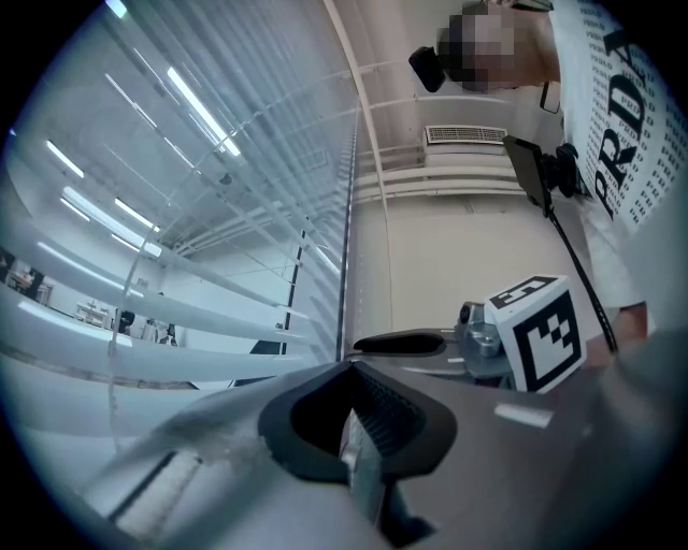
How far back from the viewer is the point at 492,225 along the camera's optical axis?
5.059ft

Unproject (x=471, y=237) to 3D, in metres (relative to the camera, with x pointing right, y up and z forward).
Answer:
(1.388, 0.437, 1.542)

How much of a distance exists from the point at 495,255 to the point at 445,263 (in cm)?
63.8

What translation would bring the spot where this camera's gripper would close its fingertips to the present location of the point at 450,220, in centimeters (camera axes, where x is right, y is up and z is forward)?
(120.9, 71.6, 156.3)

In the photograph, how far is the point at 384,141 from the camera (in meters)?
1.580

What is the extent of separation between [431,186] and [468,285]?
3.488 ft

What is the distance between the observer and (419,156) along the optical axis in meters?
1.571

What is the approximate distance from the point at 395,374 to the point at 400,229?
1.862m

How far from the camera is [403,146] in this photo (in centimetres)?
155.9

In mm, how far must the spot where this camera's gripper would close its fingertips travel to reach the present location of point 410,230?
1846

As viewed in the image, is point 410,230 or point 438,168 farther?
point 410,230

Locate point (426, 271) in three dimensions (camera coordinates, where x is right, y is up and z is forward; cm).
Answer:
(77.1, 5.3, 150.3)

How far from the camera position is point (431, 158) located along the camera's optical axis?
1355 mm

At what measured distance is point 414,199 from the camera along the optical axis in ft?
6.219

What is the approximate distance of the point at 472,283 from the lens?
4.487 feet

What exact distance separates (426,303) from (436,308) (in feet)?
0.364

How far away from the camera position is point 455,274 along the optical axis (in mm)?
1434

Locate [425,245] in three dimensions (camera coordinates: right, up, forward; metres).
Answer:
(0.822, 0.333, 1.613)

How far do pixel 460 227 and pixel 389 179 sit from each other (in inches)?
38.80

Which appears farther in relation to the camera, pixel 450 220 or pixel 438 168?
pixel 450 220

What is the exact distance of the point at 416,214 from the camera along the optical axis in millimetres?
1794

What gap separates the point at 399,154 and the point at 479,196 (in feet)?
4.121
